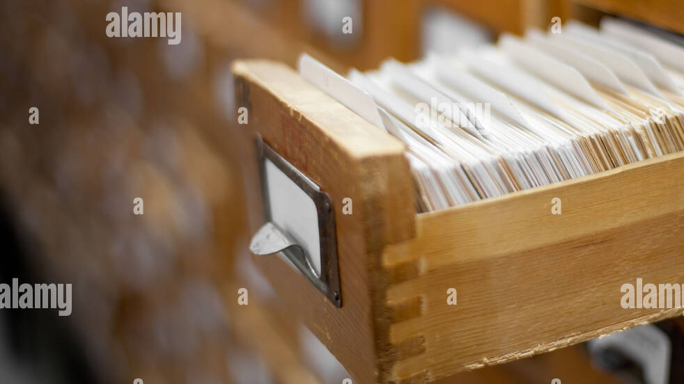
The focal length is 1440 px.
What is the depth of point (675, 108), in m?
0.576
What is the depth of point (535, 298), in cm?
55.3
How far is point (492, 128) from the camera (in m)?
0.562
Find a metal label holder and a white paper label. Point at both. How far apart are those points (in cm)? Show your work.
Metal label holder: pixel (290, 244), depth ≈ 56.6 cm
White paper label: pixel (293, 211), depth ≈ 57.0 cm
Difference across the image ≈ 1.3 cm
Depth difference = 57.0 - 56.6 = 0.4 cm
Straight-line distance = √(difference across the image² + depth difference²) = √(1.3² + 0.4²) = 1.4 cm
